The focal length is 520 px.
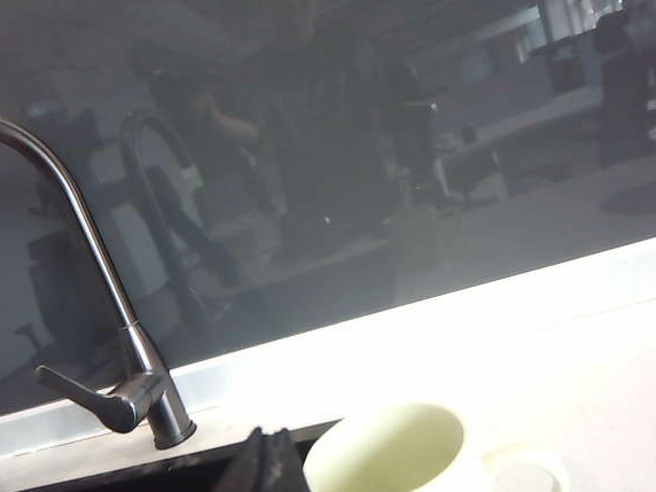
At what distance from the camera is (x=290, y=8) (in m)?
0.543

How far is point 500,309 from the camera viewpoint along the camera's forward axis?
552 millimetres

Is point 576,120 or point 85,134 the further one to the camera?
point 85,134

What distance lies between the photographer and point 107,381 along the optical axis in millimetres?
680

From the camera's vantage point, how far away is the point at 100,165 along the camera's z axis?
0.615 metres

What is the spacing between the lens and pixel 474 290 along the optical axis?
1.832 ft

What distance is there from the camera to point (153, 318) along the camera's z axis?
0.648 m

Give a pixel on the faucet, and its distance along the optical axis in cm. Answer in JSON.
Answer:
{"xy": [133, 375], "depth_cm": 56.4}

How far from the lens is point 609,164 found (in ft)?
1.735

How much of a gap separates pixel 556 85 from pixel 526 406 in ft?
1.018

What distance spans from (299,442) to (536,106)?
0.400 metres

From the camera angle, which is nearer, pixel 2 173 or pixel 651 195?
pixel 651 195

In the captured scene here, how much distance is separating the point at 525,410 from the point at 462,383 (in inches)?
3.06

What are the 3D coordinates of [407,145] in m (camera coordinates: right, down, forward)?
(0.085, -0.107, 0.555)

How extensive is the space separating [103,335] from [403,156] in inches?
17.18

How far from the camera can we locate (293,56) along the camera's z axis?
0.553 m

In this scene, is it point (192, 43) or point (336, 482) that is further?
point (192, 43)

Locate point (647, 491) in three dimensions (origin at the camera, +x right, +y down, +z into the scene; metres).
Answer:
(0.184, 0.142, 0.303)
